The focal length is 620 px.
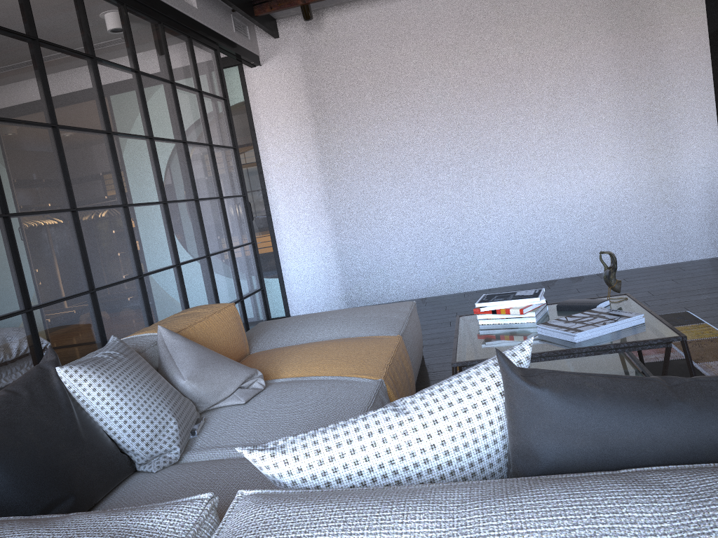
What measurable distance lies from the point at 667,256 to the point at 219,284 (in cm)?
381

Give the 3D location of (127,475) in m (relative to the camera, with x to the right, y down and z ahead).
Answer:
(-0.62, 0.54, 1.66)

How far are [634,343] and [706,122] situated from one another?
3998 millimetres

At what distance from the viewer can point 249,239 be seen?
4888mm

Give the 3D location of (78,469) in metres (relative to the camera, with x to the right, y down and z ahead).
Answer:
(-0.67, 0.47, 1.48)

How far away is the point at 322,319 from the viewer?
3388 millimetres

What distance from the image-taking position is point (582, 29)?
523 cm

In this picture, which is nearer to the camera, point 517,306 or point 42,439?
point 42,439

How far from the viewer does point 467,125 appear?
5503 millimetres

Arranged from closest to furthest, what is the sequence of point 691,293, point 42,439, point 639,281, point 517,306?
1. point 42,439
2. point 517,306
3. point 691,293
4. point 639,281

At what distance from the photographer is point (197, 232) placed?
4.00 meters

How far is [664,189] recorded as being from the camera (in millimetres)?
5298

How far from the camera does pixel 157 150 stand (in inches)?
143

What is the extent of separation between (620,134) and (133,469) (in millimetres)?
4895

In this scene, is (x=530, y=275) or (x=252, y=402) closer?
(x=252, y=402)

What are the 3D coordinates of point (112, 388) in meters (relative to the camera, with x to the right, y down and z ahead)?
(-0.66, 0.31, 1.67)

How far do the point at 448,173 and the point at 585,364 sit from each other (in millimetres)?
3309

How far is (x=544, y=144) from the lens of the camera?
5416 millimetres

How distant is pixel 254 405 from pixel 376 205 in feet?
12.9

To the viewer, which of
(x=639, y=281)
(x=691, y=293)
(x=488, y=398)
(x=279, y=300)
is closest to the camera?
(x=488, y=398)

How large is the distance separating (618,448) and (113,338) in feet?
5.56

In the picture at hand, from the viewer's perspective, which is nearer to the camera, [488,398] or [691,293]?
[488,398]

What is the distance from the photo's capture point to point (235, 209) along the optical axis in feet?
15.4
